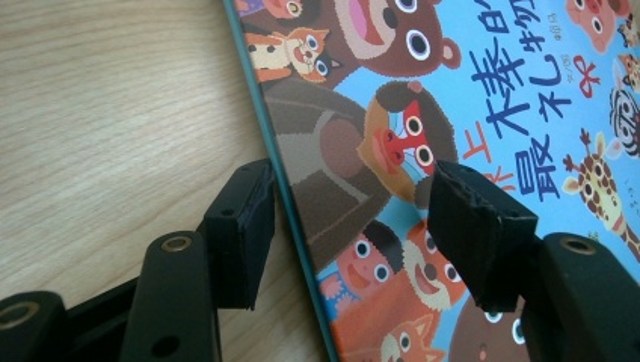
Q1. Quick one: the spot at <210, 174> nearer the lens than the spot at <636, 198>? (Y/N)
A1. Y

Q2. Need depth of the spot at <77, 98> from the camera.
A2. approximately 0.092 metres

Q3. Guess how far the spot at <67, 228> is from the lens.
A3. approximately 0.086 metres

Q4. Depth to the spot at <98, 127>, please.
A4. approximately 0.093 metres

Q5. So is the spot at <165, 254> further from the camera than 0.08 metres, would you say? (Y/N)
A5. N

Q6. Can you measure the spot at <98, 127> to the spot at <636, 198>?
A6. approximately 0.256 metres

Q7. Range to the spot at <73, 46>?
A7. approximately 0.093 metres

